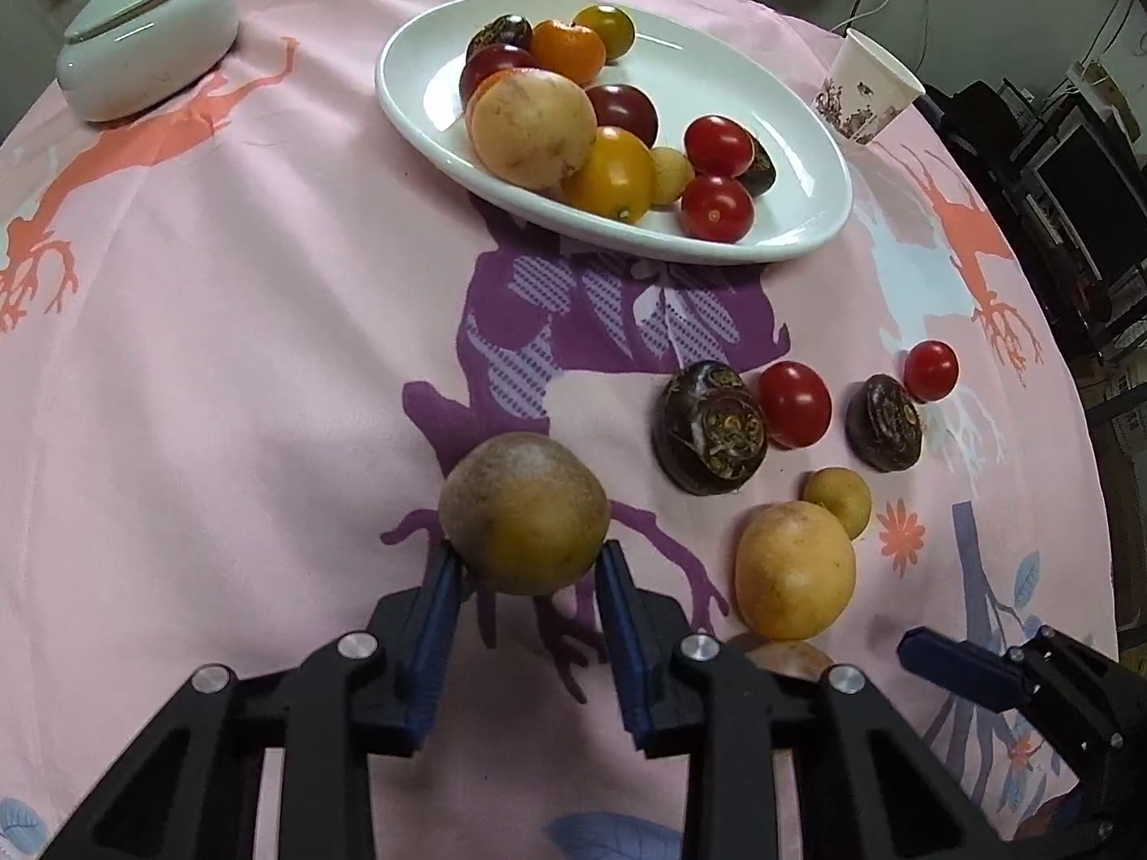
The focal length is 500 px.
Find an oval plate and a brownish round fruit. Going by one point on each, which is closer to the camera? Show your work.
Oval plate: pixel (686, 70), depth ≈ 26.0 cm
Brownish round fruit: pixel (524, 513), depth ≈ 10.8 cm
Compare the depths: 10.8 < 26.0
Answer: brownish round fruit
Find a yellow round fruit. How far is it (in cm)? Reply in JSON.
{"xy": [794, 564], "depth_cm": 12.9}
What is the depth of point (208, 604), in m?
0.125
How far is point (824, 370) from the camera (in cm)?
19.3
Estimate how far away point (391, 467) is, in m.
0.151
